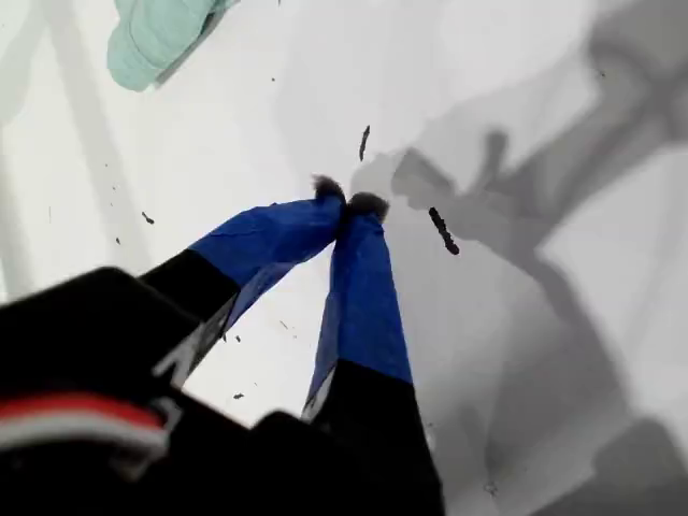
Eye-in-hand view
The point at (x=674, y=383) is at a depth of 13 centimeters.
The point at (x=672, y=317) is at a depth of 13 centimeters.
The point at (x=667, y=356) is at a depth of 13 centimeters.
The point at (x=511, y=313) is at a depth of 15 centimeters.
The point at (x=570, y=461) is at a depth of 15 centimeters.
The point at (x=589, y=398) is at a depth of 14 centimeters.
